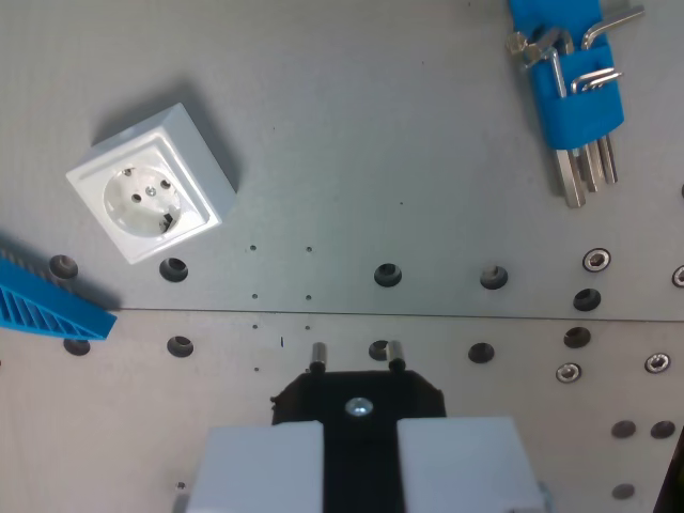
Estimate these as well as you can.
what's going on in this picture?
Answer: a gripper is over a grey metal surface with holes in it, with a white power socket, a set of hex keys in a holder and part of a ribbed blue object lying on it.
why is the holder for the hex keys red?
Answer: the hex key holder is actually blue, not red.
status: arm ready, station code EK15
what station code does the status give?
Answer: the station code is EK15.
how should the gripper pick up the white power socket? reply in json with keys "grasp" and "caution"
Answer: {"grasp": "close the fingers on two opposite sides of the white housing", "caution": "turn to line up with its angled sides first and don't squeeze too hard"}
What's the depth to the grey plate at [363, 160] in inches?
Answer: roughly 15.4 inches
